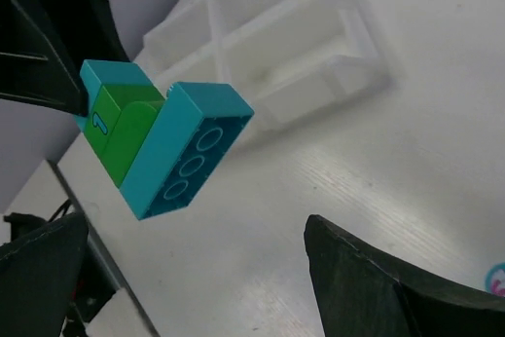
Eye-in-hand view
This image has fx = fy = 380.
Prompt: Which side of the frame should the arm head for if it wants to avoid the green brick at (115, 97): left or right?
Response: right

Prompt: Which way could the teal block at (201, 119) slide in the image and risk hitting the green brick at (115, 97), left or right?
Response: left

